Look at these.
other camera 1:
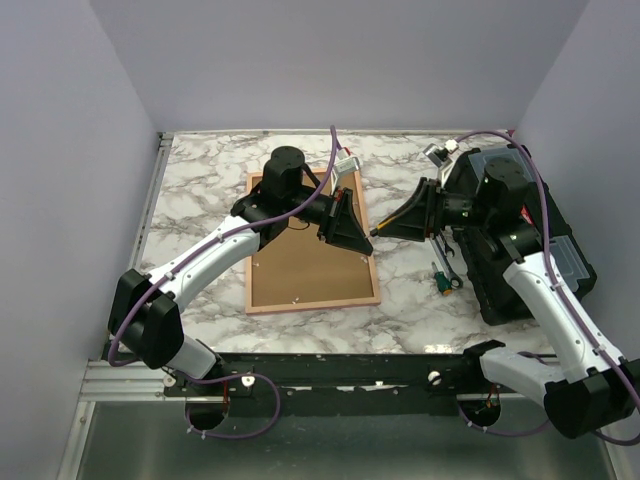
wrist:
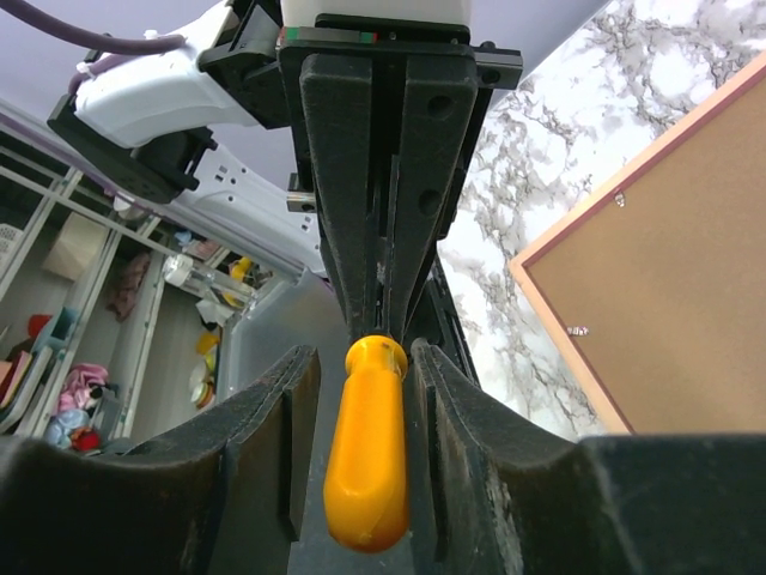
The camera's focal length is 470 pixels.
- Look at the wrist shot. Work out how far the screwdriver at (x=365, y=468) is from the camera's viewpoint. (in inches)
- 4 inches or so.
